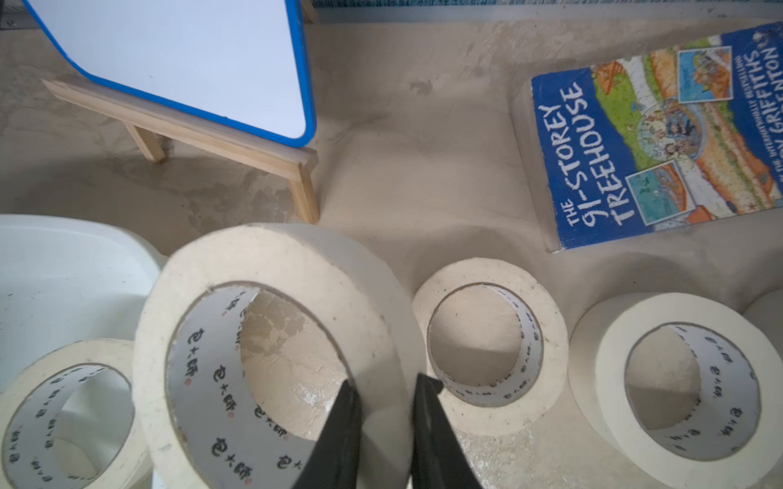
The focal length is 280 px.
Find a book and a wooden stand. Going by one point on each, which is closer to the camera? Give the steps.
Book: at (659, 128), depth ~ 21.4 cm
Wooden stand: at (148, 117), depth ~ 19.2 cm
Depths: 19.2 < 21.4
Closer to the camera: wooden stand
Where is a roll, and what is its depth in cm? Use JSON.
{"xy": [700, 462], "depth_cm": 17.5}
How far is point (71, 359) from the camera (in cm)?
21.6
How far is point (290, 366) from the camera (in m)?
0.245
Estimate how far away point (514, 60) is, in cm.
26.6
